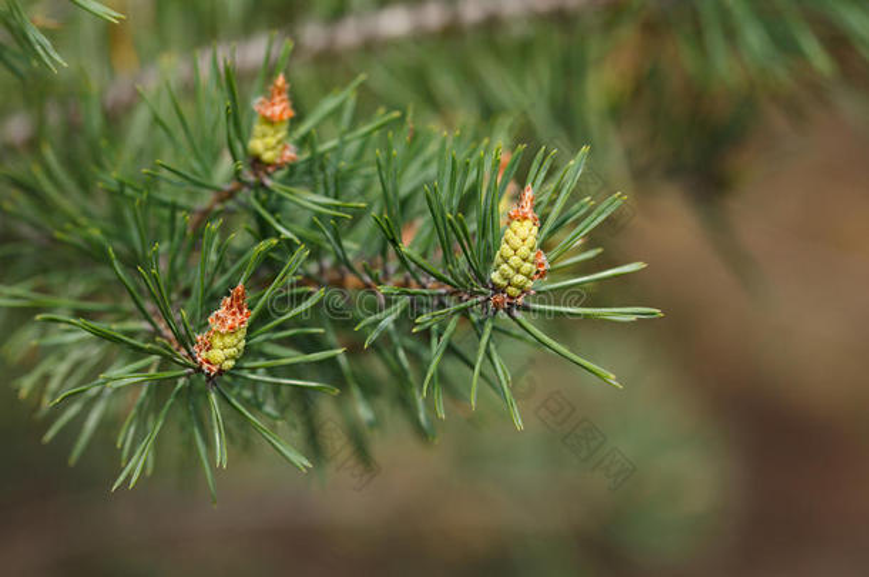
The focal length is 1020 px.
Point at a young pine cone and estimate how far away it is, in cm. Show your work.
Position in the image: (519, 251)
Opposite edges: (512, 298), (529, 187)
Size in pixels = √((529 - 512)² + (298 - 187)²) = 112 px
Real size ≈ 2.9 cm
Distance from the camera = focal length · real size / size in pixels = 1020 · 2.9 / 112 = 26.4 cm
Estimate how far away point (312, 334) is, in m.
0.323
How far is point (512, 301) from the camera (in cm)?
27.2
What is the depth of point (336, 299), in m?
0.325
